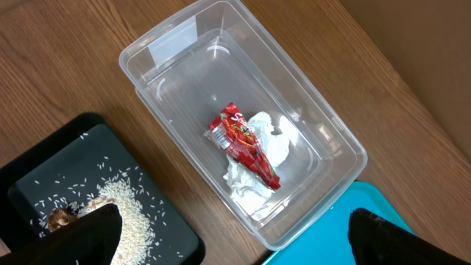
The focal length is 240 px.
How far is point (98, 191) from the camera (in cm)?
35.8
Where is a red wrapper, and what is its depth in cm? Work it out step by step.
Position in the image: (231, 135)
Opposite edges: (217, 116), (279, 178)
Apparent size = √((279 − 217)² + (178 − 116)²) = 88 px
Real size ≈ 12.3 cm
Depth = focal length × real size ÷ apparent size = 240 × 12.3 ÷ 88 = 33.5 cm
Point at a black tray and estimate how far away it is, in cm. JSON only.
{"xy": [62, 160], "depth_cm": 35.7}
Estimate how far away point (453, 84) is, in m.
0.407
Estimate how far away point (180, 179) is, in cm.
38.2
